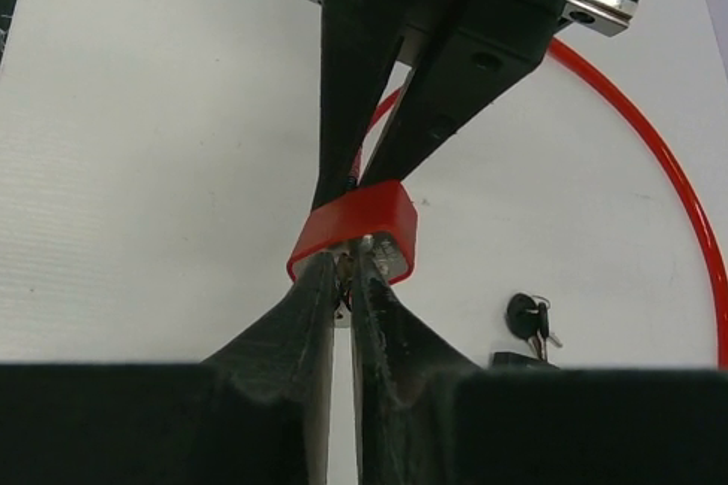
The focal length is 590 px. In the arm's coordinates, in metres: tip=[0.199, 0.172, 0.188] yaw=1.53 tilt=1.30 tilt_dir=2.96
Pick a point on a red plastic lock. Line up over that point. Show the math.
Red plastic lock: at (378, 212)
Going straight down, the gripper lands at: (184, 355)
Offset right in the picture ≈ 0.010 m
Offset up in the picture ≈ 0.018 m
Picture right, in the arm's axes = (cos(yaw), sin(yaw)) = (cos(1.53), sin(1.53)) = (0.041, 0.999)
Picture up, in the arm's axes = (-sin(yaw), cos(yaw)) = (-0.999, 0.041)
Move = offset right × picture right + offset up × picture up = 0.010 × (0.041, 0.999) + 0.018 × (-0.999, 0.041) = (-0.018, 0.011) m
New position = tip + move = (0.199, 0.172) + (-0.018, 0.011) = (0.181, 0.183) m
Distance to move = √((-0.018)² + 0.011²) = 0.021 m
Lined up before moving (within 0.02 m)? 0.021 ≥ 0.02, so no
